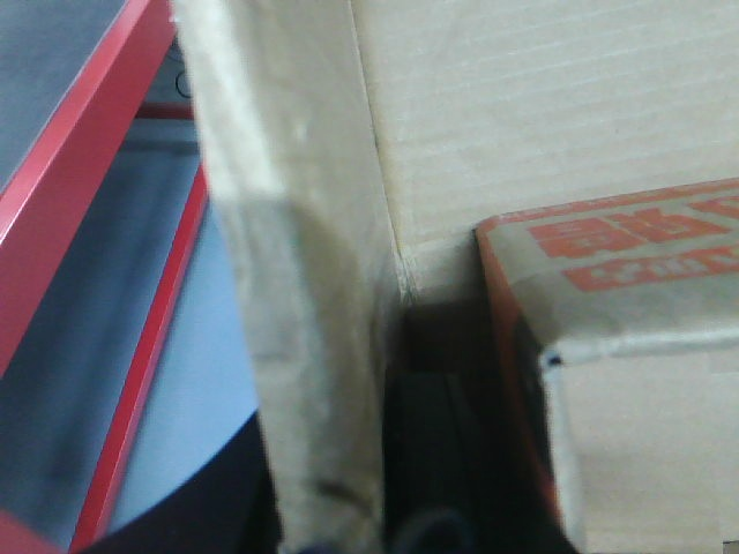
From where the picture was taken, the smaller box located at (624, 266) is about 124 millimetres away.
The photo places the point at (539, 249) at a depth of 146 millimetres.
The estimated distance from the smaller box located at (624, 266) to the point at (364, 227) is 58 millimetres.
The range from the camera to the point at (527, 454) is 117 millimetres.
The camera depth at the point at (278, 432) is 67 millimetres.
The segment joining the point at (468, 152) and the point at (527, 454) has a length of 123 millimetres.
